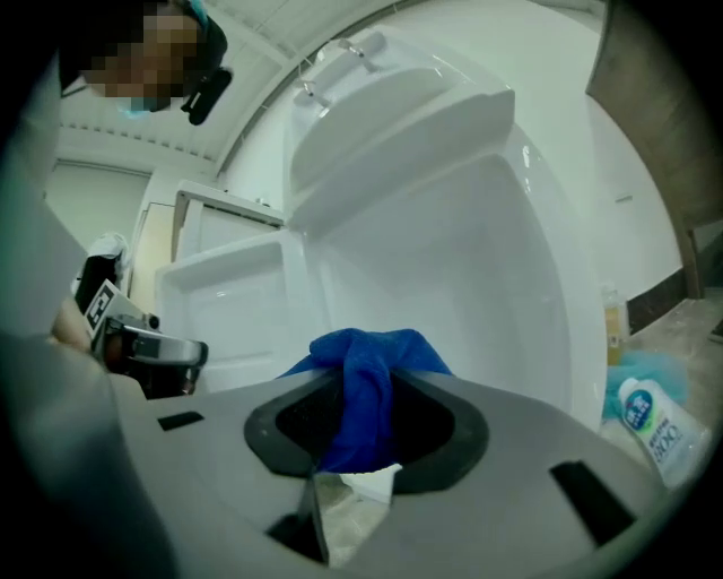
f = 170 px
Q1. Identify the one closer to the camera: the point at 267,227 or the point at 223,169.
A1. point at 267,227

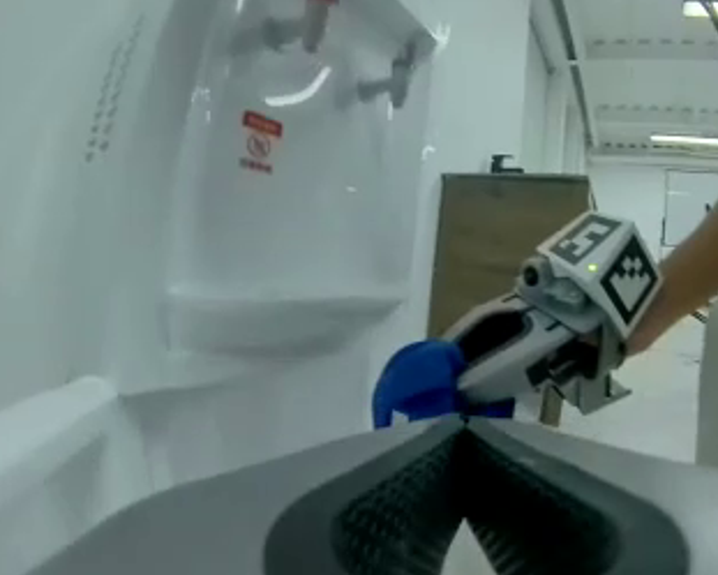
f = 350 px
Q2. Identify the one closer to the camera: the point at 192,98 or the point at 659,499.
A2. point at 659,499

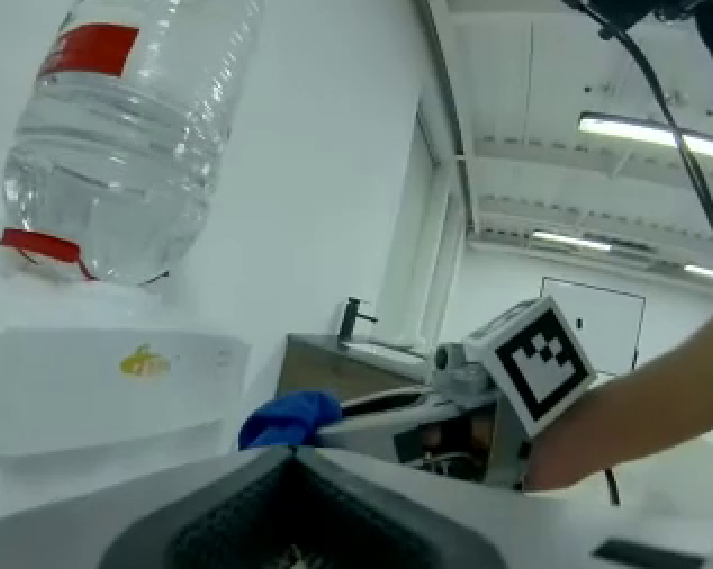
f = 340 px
Q3. Identify the one closer to the camera: the point at 138,311 or the point at 118,360.
A3. point at 118,360

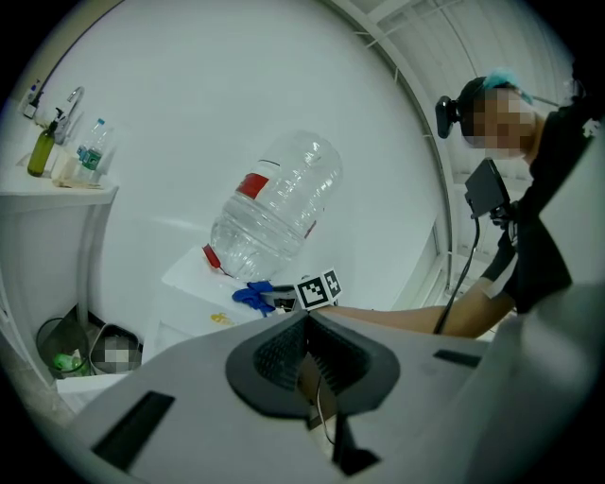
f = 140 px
Q4. Identify the one closer to the camera: the point at 258,129 or the point at 391,120.
A4. point at 258,129

